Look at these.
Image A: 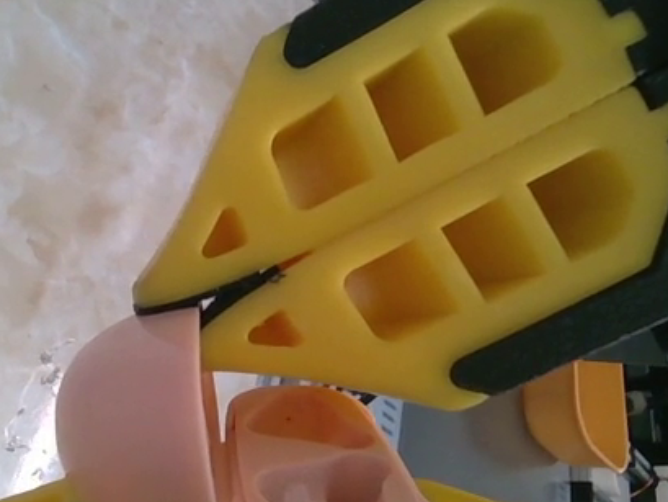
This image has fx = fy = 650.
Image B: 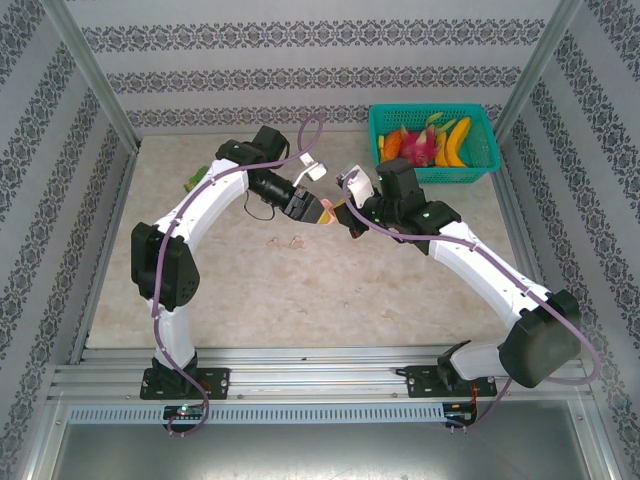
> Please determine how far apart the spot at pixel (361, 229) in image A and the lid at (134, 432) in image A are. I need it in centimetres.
3.5
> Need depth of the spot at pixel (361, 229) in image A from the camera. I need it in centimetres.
7.8
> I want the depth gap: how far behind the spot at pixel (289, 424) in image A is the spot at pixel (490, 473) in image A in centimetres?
57.3
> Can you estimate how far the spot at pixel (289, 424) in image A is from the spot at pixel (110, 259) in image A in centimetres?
29.8
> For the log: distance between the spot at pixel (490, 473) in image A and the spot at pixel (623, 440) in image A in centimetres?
20.5
